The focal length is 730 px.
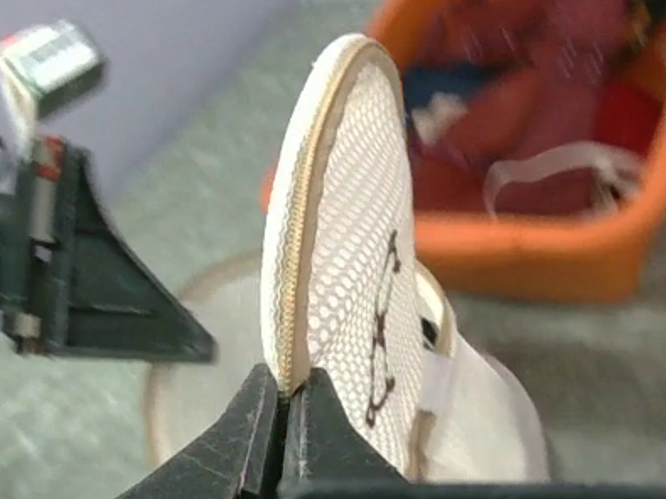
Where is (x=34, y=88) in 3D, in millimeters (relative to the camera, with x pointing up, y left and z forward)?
(75, 140, 345)

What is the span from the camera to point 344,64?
148 mm

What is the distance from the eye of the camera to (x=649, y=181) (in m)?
0.395

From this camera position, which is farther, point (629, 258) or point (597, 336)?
point (597, 336)

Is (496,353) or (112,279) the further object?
(496,353)

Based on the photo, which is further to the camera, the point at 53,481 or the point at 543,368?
the point at 53,481

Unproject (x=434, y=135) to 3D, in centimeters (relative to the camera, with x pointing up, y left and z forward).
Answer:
(8.3, -7.4, 54.5)

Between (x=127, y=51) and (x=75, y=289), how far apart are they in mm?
597

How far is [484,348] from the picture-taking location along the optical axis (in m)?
0.498

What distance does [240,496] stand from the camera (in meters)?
0.080

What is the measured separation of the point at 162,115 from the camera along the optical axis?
0.925 meters

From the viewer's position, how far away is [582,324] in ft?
1.569

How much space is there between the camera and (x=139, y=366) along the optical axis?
0.639 m

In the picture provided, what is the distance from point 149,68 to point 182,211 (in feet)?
0.750

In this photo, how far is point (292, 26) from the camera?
3.162ft

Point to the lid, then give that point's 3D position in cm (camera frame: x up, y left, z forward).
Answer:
(285,370), at (-2.1, 0.8, 12.4)

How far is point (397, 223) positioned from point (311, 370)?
0.064 meters

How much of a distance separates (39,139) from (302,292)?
0.827 ft
